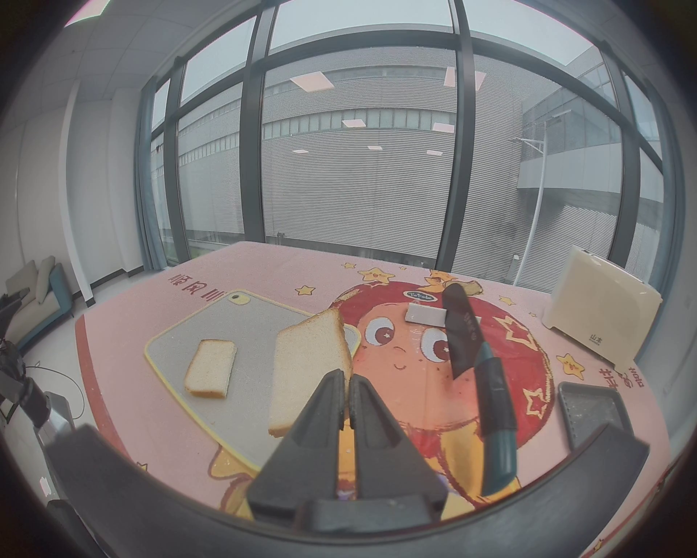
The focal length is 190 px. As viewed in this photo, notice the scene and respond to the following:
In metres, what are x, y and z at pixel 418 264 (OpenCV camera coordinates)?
(0.476, -0.103, 1.235)

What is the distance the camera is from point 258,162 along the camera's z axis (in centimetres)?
127.5

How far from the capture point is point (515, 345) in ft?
0.752

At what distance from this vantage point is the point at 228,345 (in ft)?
0.668

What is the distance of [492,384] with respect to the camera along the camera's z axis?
11.4cm

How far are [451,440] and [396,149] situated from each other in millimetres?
1309

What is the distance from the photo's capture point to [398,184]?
3.591ft

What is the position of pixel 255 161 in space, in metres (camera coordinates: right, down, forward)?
(-0.721, -0.927, 1.243)

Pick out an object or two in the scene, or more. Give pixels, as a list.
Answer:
- dark tray (591, 411)

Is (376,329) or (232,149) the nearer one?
(376,329)

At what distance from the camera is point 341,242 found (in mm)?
1382

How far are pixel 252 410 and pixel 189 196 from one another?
2.617m

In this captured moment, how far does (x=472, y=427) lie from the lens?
133mm

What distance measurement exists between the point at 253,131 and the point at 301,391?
1.736 m

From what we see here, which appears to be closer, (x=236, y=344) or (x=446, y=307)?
(x=236, y=344)

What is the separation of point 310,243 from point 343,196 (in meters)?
0.449

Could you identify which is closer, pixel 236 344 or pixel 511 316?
pixel 236 344

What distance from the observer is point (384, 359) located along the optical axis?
218mm
